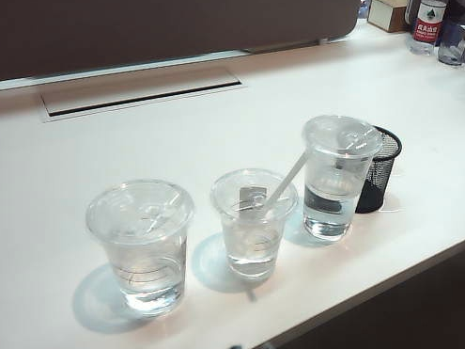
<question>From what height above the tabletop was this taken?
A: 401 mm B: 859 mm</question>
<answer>A</answer>
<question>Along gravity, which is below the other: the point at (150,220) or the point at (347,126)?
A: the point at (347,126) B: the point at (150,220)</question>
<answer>B</answer>
